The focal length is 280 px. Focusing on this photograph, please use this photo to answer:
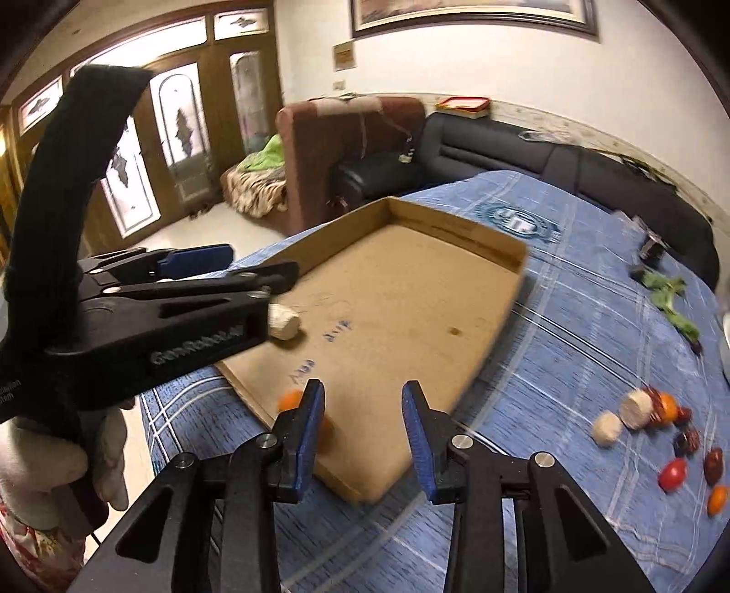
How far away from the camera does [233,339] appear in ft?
0.287

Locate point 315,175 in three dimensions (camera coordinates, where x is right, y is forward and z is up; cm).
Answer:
(-24.8, 138.4, 76.1)

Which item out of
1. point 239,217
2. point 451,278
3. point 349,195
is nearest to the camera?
point 451,278

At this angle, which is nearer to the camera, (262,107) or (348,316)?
(348,316)

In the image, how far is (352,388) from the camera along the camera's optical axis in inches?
7.70

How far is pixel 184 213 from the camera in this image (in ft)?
8.308

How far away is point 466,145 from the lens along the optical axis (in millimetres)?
1238

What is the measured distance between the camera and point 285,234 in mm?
1829

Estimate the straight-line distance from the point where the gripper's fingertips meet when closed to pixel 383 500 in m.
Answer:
0.076

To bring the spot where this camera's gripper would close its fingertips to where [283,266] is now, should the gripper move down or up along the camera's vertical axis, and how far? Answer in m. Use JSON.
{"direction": "up", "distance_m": 0.063}

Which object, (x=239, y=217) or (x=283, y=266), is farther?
(x=239, y=217)

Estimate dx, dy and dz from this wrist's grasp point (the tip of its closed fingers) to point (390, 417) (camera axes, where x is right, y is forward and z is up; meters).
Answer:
(0.019, 0.050, -0.032)

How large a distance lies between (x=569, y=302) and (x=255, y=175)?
89.23 inches

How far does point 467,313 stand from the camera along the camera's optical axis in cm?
24.6

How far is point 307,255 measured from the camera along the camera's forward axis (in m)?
0.293

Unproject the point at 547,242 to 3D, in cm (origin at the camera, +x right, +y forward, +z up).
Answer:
(27.9, 34.2, 10.8)

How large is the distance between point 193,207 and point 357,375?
10.719 feet

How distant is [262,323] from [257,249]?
1.954 meters

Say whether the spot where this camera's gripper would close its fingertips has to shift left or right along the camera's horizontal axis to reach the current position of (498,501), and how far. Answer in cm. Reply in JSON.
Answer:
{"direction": "right", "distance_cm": 3.3}

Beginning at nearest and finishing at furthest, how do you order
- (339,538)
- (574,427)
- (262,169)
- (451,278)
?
1. (339,538)
2. (574,427)
3. (451,278)
4. (262,169)

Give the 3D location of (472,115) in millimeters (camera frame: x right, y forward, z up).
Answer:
(619, 1171, 1102)

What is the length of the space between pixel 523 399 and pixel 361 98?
5.491ft

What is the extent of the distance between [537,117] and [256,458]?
1.764 m

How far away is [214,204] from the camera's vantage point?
2708 mm

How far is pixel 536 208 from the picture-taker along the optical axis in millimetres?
436

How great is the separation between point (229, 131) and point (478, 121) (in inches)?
103.26
